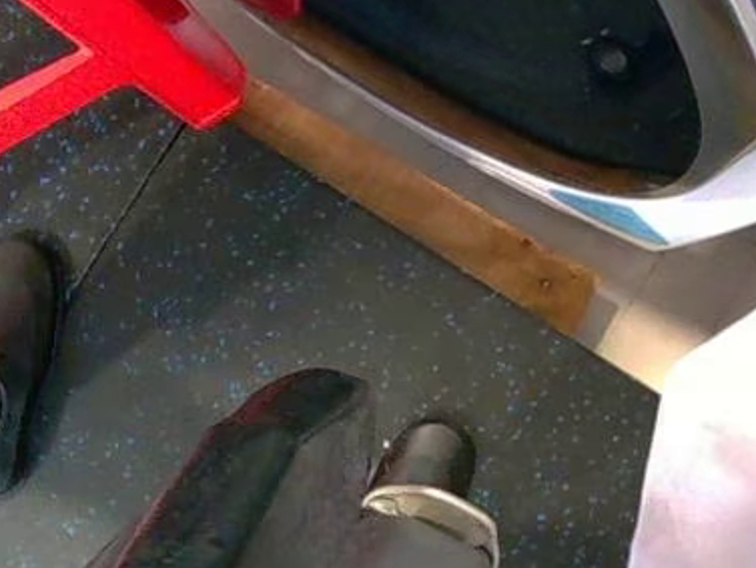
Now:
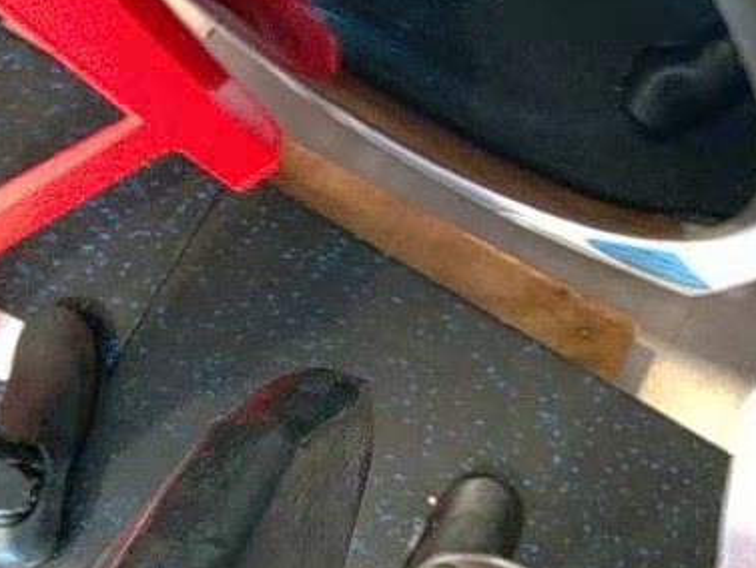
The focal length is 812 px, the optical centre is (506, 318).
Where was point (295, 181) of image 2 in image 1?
[258, 120]
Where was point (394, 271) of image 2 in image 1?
[355, 216]
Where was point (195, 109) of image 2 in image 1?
[152, 44]
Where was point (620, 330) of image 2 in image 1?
[581, 282]
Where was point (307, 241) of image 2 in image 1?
[269, 183]
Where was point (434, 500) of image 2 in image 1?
[387, 444]
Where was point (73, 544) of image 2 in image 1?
[29, 477]
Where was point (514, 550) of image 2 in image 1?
[466, 495]
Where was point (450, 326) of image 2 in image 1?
[409, 273]
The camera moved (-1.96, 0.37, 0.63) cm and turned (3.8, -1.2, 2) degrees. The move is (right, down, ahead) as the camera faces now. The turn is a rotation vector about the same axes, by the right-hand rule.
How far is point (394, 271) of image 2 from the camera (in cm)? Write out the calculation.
Same point in image 1: (355, 216)
Lens distortion: small
Without the rotation = (355, 216) rotated by (-3.8, 1.2, -2) degrees = (371, 276)
Parallax in x = 371 - 394 = -23 px
Pixels from centre = 371 - 506 = -135 px
Depth = (focal length * move right - pixels from centre * move ahead) / parallax = (812 * (-1.96) - (-135) * 0.63) / (-23) = (-1591.52 - (-85.05)) / (-23) = -1506.47 / (-23) = 65.5 cm
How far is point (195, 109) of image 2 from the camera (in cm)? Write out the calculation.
Same point in image 1: (152, 44)
Lens distortion: small
Without the rotation = (152, 44) rotated by (-3.8, 1.2, -2) degrees = (170, 117)
Parallax in x = 170 - 195 = -25 px
Pixels from centre = 170 - 506 = -336 px
Depth = (focal length * move right - pixels from centre * move ahead) / parallax = (812 * (-1.96) - (-336) * 0.63) / (-25) = (-1591.52 - (-211.68)) / (-25) = -1379.84 / (-25) = 55.2 cm
